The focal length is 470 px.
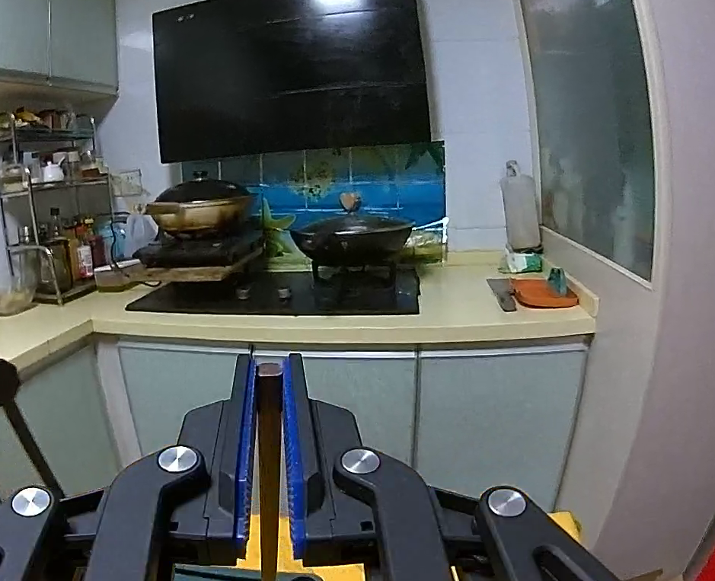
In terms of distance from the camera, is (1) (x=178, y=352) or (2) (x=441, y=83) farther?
(2) (x=441, y=83)

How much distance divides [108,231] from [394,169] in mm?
972

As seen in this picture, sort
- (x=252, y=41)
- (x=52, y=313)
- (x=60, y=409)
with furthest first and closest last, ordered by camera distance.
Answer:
(x=252, y=41) > (x=52, y=313) > (x=60, y=409)

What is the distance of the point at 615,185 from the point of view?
0.799 metres

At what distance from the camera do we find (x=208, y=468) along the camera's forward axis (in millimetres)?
77

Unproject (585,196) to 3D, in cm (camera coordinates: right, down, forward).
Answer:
(53.8, -20.2, 98.4)

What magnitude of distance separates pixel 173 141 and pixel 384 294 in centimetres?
81.5

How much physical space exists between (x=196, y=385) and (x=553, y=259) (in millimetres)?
988

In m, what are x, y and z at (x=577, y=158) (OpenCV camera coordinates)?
(0.541, -0.298, 1.011)

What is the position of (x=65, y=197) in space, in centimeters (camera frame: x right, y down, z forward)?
(-95.0, -30.1, 130.9)

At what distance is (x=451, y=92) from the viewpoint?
1344 millimetres

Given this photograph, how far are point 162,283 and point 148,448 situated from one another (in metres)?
0.523

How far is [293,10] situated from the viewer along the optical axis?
119.9 centimetres

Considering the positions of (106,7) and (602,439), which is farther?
(106,7)

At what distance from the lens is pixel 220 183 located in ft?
4.072

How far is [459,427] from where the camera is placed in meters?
1.012

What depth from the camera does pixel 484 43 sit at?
4.235 ft

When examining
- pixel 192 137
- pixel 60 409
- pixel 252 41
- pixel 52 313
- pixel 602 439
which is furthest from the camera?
pixel 192 137

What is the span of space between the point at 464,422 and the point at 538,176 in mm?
799

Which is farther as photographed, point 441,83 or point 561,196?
point 441,83

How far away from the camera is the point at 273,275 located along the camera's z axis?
1.378 m

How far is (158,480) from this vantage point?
0.225 feet

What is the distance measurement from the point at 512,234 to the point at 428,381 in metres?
0.590
